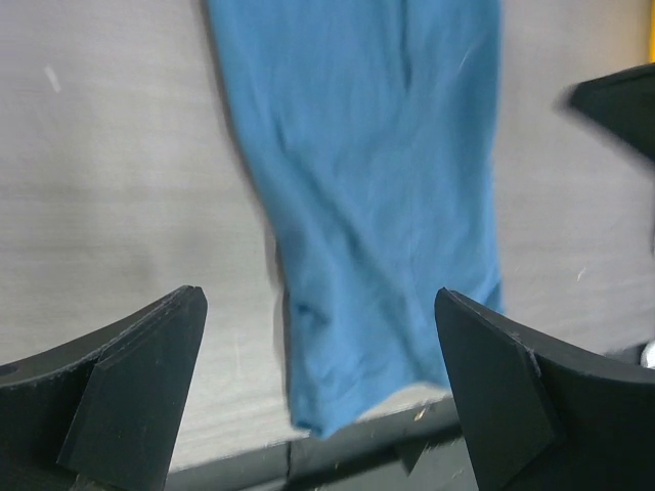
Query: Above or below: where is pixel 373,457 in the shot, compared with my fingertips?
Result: below
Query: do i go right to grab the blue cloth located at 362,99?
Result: yes
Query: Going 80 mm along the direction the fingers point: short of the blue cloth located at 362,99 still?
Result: yes
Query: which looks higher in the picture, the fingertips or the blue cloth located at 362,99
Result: the blue cloth located at 362,99
